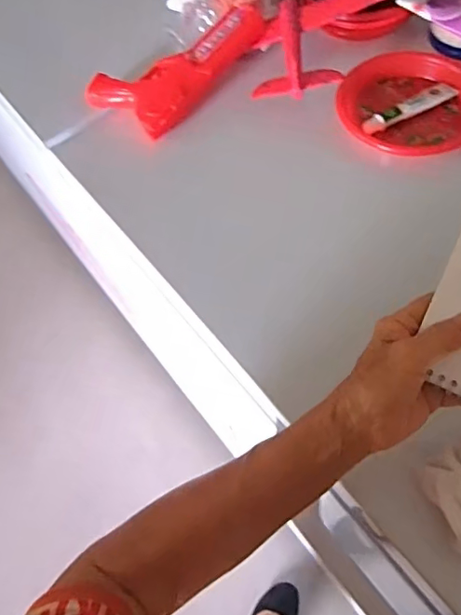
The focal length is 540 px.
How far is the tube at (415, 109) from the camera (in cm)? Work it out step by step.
Edges: (362, 130), (453, 88)
Real span ≈ 11.3 cm
Apparent span = sqrt((453 - 362)^2 + (130 - 88)^2) = 100 px
Distance from the camera = focal length * real span / apparent span = 540 * 11.3 / 100 = 61.0 cm
